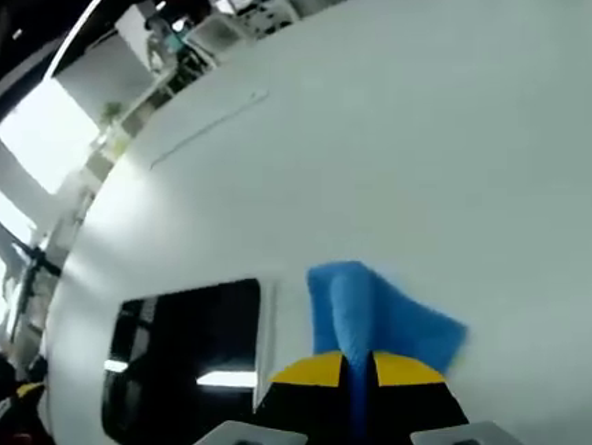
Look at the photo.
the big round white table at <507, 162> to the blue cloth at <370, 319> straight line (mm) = 139
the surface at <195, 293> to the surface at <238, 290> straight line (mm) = 51
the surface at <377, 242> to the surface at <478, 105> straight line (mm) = 150
